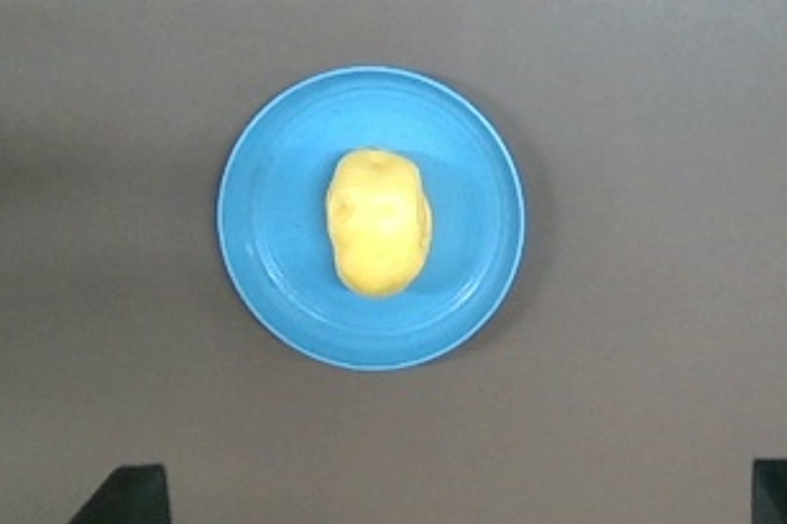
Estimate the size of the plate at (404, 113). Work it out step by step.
Physical size ≈ 20.0 cm
Opposite edges: (218, 218), (525, 218)
Size in the image = 525 - 218 = 307 px
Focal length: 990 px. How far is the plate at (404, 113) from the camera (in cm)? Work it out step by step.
Depth = focal length × physical size / size in the image = 990 × 20.0 / 307 = 64.5 cm
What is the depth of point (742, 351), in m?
0.664
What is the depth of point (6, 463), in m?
0.681
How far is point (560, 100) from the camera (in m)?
0.650
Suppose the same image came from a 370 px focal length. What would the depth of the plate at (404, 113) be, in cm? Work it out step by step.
Depth = focal length × physical size / size in the image = 370 × 20.0 / 307 = 24.1 cm
